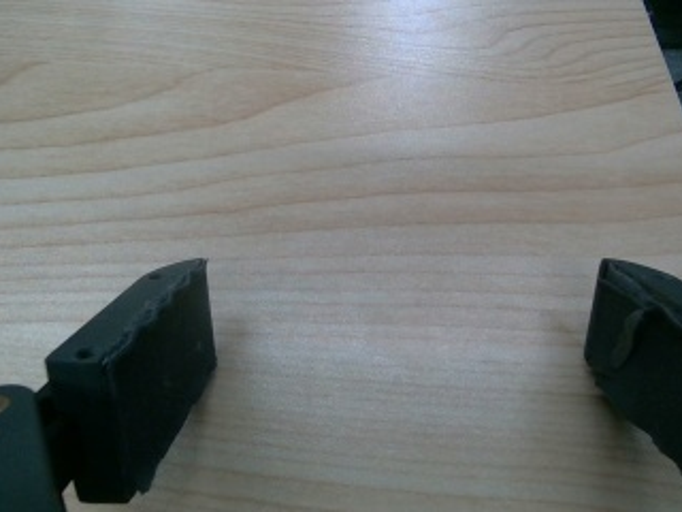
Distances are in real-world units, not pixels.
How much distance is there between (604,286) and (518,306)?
0.088 feet

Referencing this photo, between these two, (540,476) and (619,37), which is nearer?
(540,476)

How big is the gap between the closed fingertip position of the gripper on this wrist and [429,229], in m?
0.016

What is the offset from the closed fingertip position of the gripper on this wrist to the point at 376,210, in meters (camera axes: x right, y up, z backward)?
(-0.005, 0.018, -0.008)

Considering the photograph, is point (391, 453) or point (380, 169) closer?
point (391, 453)

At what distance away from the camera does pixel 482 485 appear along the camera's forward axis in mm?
90

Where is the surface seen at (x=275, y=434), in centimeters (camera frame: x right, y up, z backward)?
(-1.3, -3.6, -9.5)

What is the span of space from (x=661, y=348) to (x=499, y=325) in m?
0.038

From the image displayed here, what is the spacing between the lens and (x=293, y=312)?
0.352 feet

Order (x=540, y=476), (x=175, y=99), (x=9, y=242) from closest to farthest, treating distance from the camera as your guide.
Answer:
(x=540, y=476)
(x=9, y=242)
(x=175, y=99)

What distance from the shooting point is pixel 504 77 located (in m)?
0.141

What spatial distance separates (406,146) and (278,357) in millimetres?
67

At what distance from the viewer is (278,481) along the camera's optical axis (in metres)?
0.091

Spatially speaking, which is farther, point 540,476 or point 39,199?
point 39,199

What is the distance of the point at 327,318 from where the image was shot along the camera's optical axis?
0.349 ft

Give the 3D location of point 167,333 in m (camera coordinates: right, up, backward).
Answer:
(-0.027, -0.012, -0.074)

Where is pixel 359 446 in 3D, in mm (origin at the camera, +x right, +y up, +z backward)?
(4, -39, -94)

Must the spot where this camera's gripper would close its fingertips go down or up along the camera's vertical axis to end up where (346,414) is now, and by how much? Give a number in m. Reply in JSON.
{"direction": "down", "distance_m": 0.027}

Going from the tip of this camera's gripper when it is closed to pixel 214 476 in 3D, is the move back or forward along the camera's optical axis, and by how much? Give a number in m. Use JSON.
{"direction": "back", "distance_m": 0.020}

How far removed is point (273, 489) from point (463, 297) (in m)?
0.058

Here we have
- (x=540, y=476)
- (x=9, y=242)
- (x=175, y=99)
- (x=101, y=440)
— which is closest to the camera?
(x=101, y=440)

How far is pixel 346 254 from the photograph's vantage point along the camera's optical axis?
0.114 meters

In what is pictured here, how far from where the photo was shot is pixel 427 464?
92 millimetres

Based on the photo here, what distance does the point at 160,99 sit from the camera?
14.1 centimetres

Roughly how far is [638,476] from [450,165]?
8.3cm

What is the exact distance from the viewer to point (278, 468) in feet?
0.303

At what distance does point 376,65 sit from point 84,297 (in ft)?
0.346
